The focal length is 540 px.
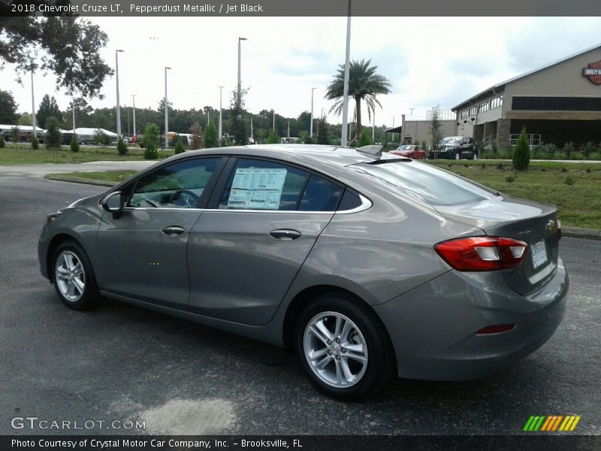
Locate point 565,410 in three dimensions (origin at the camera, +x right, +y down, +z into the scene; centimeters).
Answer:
(159, 111, 327)

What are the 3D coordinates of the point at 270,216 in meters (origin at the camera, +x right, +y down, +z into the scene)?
(-0.20, -0.06, 3.64)

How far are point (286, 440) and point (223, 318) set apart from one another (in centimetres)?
114

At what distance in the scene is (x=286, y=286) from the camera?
345 centimetres

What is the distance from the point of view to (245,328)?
3746 mm

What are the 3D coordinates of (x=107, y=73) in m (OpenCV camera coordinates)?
(-7.37, -5.82, 20.83)

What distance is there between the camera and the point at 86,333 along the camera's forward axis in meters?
4.46

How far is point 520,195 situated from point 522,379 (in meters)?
10.4

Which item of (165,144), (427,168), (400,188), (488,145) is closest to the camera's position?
(400,188)

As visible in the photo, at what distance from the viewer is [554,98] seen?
2026 inches

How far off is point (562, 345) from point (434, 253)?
202 centimetres

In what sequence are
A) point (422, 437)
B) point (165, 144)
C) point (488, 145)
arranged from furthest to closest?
point (165, 144)
point (488, 145)
point (422, 437)

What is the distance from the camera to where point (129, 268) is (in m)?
4.44

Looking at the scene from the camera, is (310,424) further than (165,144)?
No

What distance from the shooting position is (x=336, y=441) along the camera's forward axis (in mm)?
2902

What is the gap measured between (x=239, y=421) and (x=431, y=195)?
5.98 ft

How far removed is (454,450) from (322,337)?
971 millimetres

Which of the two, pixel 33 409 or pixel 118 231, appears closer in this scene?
pixel 33 409

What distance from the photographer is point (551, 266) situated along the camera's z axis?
3.48m

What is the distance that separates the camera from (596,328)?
15.4 ft

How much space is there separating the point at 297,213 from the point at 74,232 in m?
2.37

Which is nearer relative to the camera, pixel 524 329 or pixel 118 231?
pixel 524 329

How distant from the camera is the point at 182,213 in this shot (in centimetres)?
411
